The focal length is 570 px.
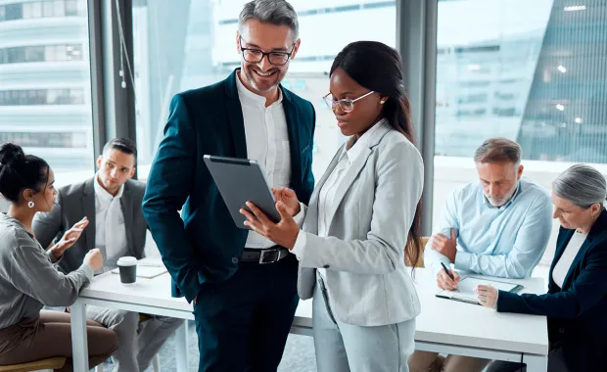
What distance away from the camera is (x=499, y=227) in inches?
105

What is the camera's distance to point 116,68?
12.2 feet

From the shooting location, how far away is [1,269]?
7.18ft

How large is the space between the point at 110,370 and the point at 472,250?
2115mm

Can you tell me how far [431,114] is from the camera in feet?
12.3

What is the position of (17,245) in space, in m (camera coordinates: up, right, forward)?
(-0.23, -1.11, 2.19)

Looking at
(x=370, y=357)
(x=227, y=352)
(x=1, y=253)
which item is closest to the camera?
(x=370, y=357)

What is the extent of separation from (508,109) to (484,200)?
1.11 metres

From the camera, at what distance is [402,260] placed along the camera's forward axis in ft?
5.20

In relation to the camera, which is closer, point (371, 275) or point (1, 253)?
point (371, 275)

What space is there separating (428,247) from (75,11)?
2620mm

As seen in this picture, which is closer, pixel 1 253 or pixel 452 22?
pixel 1 253

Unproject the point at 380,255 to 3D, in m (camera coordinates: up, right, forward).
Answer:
(-0.18, 0.20, 1.46)

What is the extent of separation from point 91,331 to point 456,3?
2.87 meters

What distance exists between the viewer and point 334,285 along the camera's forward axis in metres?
1.59

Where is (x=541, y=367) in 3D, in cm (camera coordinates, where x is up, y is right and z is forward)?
(-58, 76, 179)

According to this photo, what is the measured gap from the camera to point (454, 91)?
12.2 feet

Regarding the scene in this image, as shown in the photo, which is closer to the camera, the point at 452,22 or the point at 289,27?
the point at 289,27

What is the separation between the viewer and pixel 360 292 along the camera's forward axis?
154cm

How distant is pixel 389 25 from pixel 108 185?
2.08 meters

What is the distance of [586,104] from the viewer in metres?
3.40

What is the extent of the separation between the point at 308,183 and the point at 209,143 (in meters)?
0.43

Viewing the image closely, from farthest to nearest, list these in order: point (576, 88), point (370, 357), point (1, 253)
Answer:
point (576, 88)
point (1, 253)
point (370, 357)
